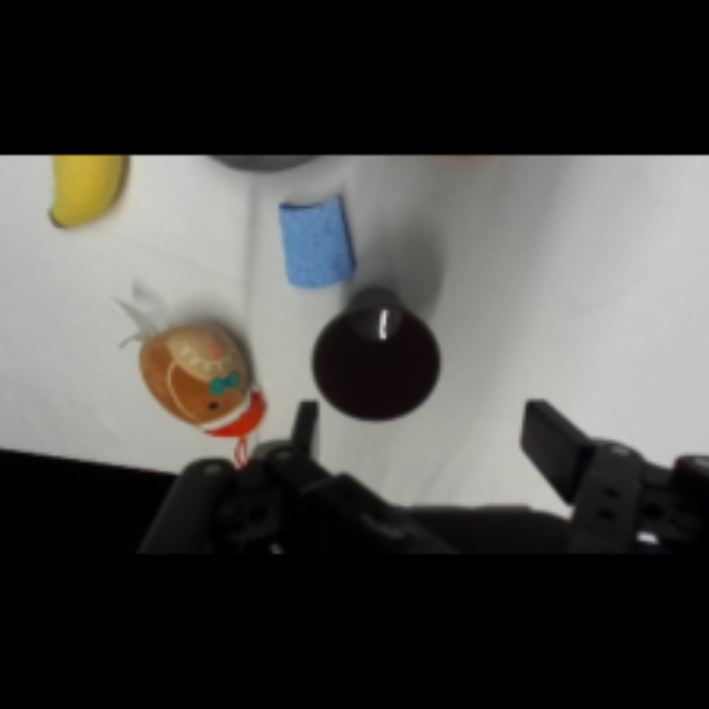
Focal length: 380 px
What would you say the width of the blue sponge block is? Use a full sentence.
The true width of the blue sponge block is 0.054 m.
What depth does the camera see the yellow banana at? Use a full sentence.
Measured from the camera, the yellow banana is 0.333 m away.
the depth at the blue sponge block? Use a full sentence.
In this image, the depth of the blue sponge block is roughly 0.337 m.
